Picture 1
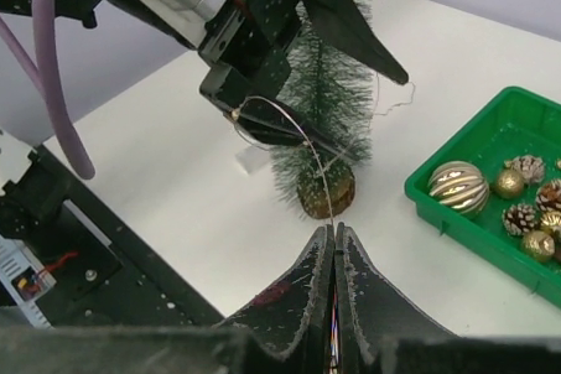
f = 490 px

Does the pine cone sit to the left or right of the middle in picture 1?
right
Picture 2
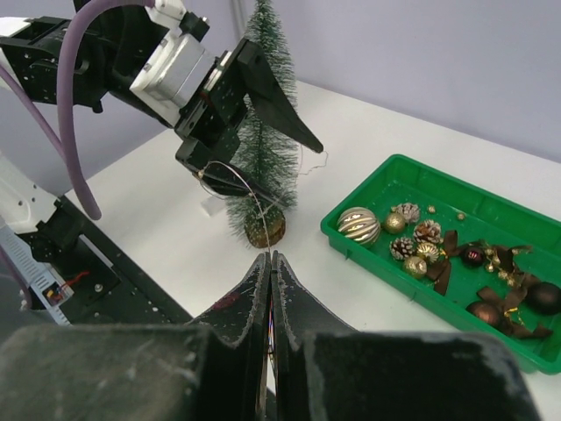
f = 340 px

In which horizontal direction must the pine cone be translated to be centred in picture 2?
left
